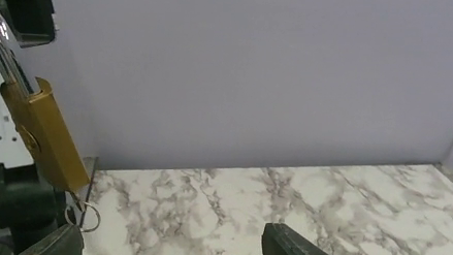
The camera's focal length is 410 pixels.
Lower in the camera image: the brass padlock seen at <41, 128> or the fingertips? the fingertips
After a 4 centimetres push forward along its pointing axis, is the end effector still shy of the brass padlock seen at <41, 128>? no
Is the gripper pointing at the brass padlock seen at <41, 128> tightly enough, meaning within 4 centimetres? no
